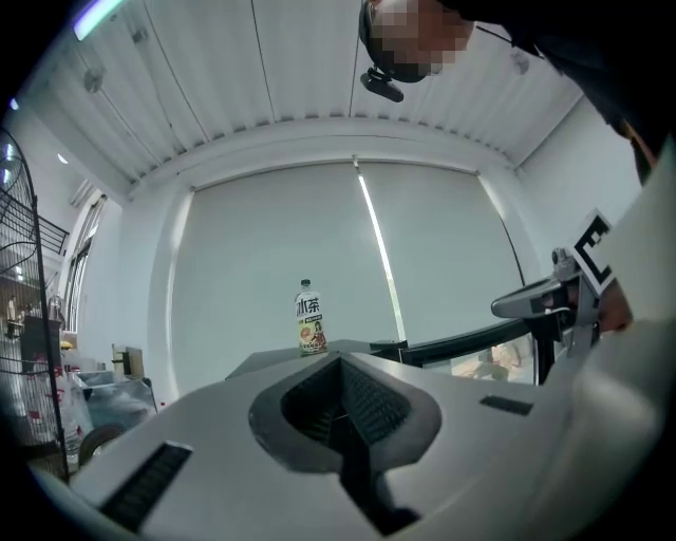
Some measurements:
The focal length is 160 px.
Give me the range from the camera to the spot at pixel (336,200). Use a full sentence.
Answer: The spot at pixel (336,200) appears at a camera distance of 49.7 inches.
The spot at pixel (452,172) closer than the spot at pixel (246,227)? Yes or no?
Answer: No.
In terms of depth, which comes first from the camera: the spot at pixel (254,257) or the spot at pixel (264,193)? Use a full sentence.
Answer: Comparing the spot at pixel (254,257) with the spot at pixel (264,193), the nearer to the camera is the spot at pixel (254,257).
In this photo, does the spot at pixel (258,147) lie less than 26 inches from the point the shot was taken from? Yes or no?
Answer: No.
